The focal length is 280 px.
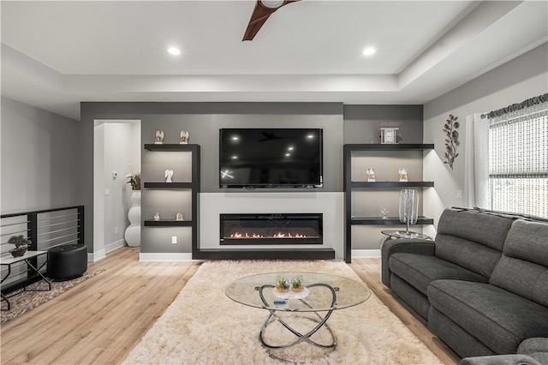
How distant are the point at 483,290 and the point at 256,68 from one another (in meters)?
3.31

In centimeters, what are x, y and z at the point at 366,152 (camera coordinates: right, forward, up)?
(154, 462, 50)

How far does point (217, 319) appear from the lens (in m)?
2.49

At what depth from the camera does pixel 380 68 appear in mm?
3711

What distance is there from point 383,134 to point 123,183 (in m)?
4.89

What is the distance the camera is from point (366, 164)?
15.2ft

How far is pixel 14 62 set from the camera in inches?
121

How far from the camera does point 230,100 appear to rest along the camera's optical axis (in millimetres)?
4340

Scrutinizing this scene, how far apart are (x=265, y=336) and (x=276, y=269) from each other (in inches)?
67.3

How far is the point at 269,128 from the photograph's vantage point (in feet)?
14.4

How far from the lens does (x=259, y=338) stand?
2.13 metres

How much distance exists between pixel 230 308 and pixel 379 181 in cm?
315

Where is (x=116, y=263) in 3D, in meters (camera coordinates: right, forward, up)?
(-2.44, 4.32, -1.25)

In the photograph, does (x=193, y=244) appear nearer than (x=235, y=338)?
No

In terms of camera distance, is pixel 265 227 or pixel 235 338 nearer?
pixel 235 338

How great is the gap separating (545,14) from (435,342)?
2634 mm

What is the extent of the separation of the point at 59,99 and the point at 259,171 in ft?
10.4

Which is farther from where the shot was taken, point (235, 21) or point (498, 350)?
point (235, 21)

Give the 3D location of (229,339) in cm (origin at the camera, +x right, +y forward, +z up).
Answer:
(-35, 216, -121)

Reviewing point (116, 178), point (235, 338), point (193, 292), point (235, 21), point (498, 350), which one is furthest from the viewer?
point (116, 178)

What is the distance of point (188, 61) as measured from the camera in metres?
3.43

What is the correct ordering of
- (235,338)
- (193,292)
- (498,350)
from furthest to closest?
(193,292) > (235,338) > (498,350)

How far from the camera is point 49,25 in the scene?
8.55 ft
